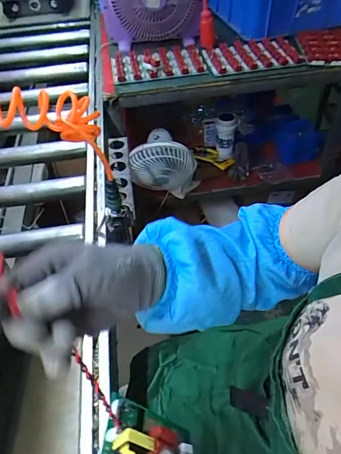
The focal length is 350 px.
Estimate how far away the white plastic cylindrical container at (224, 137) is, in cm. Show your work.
Opposite edges: (226, 113), (226, 160)
Real span ≈ 17.8 cm
Span in the image = 160 - 113 = 47 px
Depth = focal length · real span / span in the image = 350 · 17.8 / 47 = 132.6 cm
